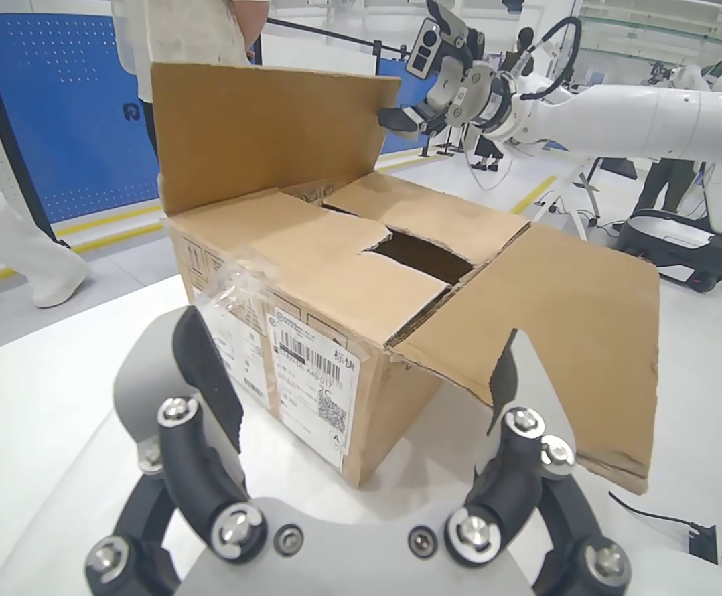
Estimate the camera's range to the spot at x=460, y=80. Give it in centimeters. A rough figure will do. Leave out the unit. 36
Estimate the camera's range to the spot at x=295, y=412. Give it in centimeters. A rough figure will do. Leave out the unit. 27
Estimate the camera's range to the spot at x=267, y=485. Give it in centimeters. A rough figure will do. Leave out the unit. 26
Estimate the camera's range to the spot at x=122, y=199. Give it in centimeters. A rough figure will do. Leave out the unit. 181
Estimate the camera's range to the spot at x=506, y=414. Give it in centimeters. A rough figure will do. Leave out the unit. 9
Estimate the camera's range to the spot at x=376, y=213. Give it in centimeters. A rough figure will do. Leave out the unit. 38
